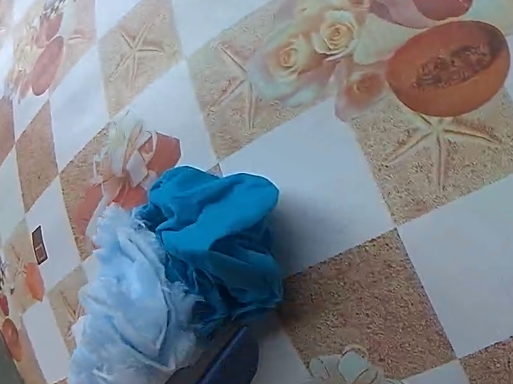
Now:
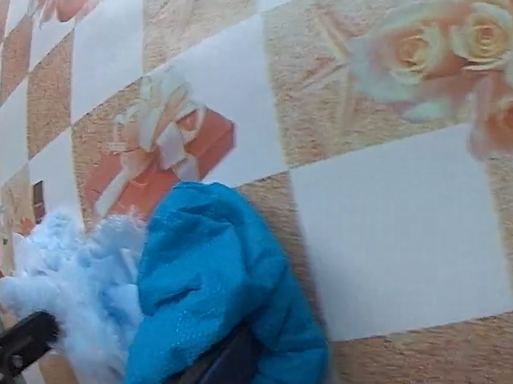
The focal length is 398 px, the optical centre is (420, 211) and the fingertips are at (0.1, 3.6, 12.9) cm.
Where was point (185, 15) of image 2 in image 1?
[133, 70]
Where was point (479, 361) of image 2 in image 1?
[377, 276]
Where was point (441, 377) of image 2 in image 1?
[351, 296]
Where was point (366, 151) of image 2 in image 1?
[267, 135]
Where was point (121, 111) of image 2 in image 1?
[96, 152]
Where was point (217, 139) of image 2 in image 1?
[168, 154]
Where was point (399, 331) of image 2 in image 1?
[312, 265]
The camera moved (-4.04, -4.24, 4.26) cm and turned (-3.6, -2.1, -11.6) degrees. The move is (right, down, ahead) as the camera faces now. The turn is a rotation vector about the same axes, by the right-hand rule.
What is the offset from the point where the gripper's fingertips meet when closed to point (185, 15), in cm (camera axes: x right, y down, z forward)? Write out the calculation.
Same point in image 1: (133, 70)
Lens distortion: too large to triangulate
Depth: about 15.4 cm
Right of the camera: about -11.6 cm
Down from the camera: about -9.7 cm
Offset = (right, down, depth) - fingertips = (-11.6, -9.7, 15.4) - (0.1, 3.6, 12.9) = (-11.7, -13.3, 2.5) cm
Between the fingers? no
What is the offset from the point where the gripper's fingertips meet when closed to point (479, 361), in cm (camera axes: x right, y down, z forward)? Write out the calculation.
Same point in image 1: (377, 276)
Lens distortion: small
Corrected for the turn = (377, 276) rotated by (3.6, 2.1, 11.6) degrees = (382, 242)
Shift in y = 242 - 361 = -119 px
Pixels from centre = 242 - 211 = 31 px
Depth = (focal length * move down - pixels from centre * move ahead) / shift = (398 * (-4.24) - 31 * 4.26) / (-119) = (-1687.52 - 132.06) / (-119) = -1819.58 / (-119) = 15.3 cm
Right of the camera: about 2.4 cm
Down from the camera: about 6.1 cm
Offset = (right, down, depth) - fingertips = (2.4, 6.1, 15.3) - (0.1, 3.6, 12.9) = (2.3, 2.5, 2.4) cm
Between the fingers? no
